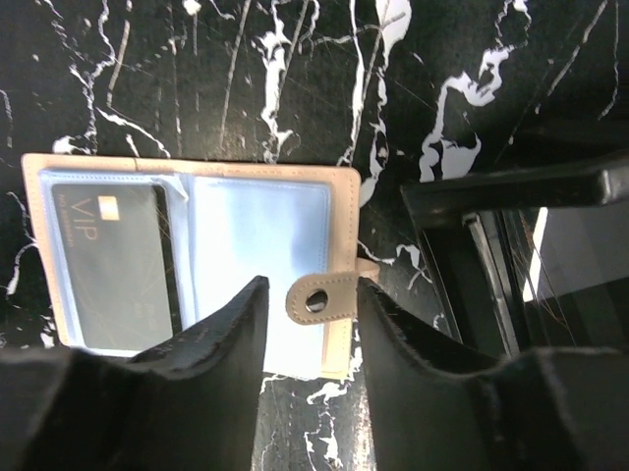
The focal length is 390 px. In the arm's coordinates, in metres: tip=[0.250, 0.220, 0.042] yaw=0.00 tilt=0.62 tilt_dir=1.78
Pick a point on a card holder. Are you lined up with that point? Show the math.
Card holder: pixel (241, 221)
Going straight down, the gripper lands at: (313, 289)
Offset right in the picture ≈ -0.038 m
Offset up in the picture ≈ 0.020 m
Picture right, in the arm's axes = (cos(yaw), sin(yaw)) = (cos(0.00), sin(0.00)) = (1.000, 0.000)
Picture up, in the arm's axes = (-sin(yaw), cos(yaw)) = (0.000, 1.000)
Move = offset right × picture right + offset up × picture up = -0.038 × (1.000, 0.000) + 0.020 × (0.000, 1.000) = (-0.038, 0.020) m
Target = tip + move = (0.250, 0.220) + (-0.038, 0.020) = (0.212, 0.240) m
Length of the move = √((-0.038)² + 0.020²) = 0.043 m
Lined up (within 0.02 m)? 0.043 ≥ 0.02, so no
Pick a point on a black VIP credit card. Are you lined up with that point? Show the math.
Black VIP credit card: pixel (114, 230)
Going straight down, the gripper lands at: (313, 289)
Offset right in the picture ≈ -0.094 m
Offset up in the picture ≈ 0.018 m
Picture right, in the arm's axes = (cos(yaw), sin(yaw)) = (cos(0.00), sin(0.00)) = (1.000, 0.000)
Picture up, in the arm's axes = (-sin(yaw), cos(yaw)) = (0.000, 1.000)
Move = offset right × picture right + offset up × picture up = -0.094 × (1.000, 0.000) + 0.018 × (0.000, 1.000) = (-0.094, 0.018) m
Target = tip + move = (0.250, 0.220) + (-0.094, 0.018) = (0.156, 0.238) m
Length of the move = √((-0.094)² + 0.018²) = 0.096 m
Lined up (within 0.02 m)? 0.096 ≥ 0.02, so no
